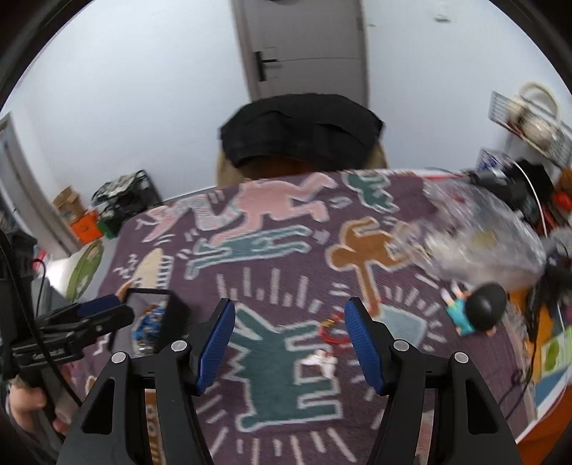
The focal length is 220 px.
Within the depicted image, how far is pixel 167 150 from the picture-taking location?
4.730 ft

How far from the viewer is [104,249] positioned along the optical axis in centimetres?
162.0

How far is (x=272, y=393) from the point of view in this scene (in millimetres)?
219

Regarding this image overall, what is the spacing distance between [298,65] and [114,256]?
4.993 feet

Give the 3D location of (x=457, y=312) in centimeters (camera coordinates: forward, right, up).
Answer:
(22.7, 22.9, -9.0)

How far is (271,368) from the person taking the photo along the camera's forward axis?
24.2 cm

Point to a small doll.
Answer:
(476, 311)

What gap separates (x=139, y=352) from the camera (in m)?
0.239

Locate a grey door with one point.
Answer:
[304, 50]

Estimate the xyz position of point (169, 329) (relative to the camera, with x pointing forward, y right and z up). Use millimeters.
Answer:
(252, -162, -113)

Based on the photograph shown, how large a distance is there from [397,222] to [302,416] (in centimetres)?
35.1

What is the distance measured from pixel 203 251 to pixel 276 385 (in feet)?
0.888

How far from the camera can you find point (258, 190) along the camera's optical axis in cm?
44.9

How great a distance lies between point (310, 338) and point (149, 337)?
228 mm

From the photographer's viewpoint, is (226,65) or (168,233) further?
(226,65)

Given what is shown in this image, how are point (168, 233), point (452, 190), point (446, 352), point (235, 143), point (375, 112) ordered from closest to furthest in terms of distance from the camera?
point (446, 352) → point (452, 190) → point (168, 233) → point (235, 143) → point (375, 112)

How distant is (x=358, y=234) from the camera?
0.368m

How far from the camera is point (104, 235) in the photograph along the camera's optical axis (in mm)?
1778

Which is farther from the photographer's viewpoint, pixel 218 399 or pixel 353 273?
pixel 353 273
